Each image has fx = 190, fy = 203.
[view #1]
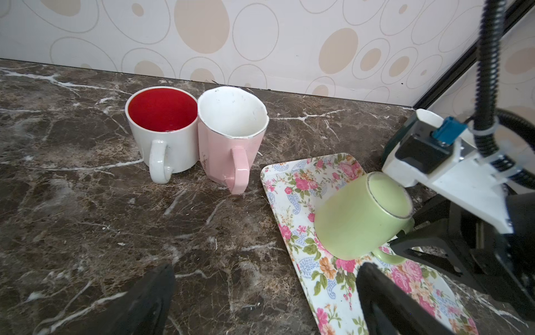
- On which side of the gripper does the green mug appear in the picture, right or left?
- Right
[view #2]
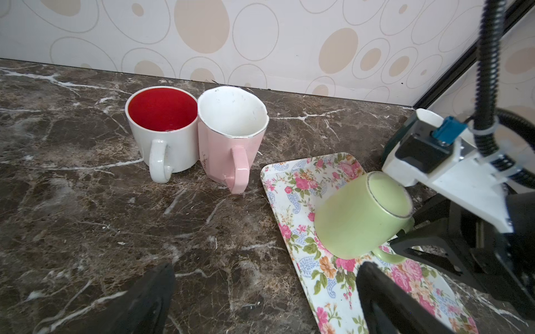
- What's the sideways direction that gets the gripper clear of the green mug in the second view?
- Left
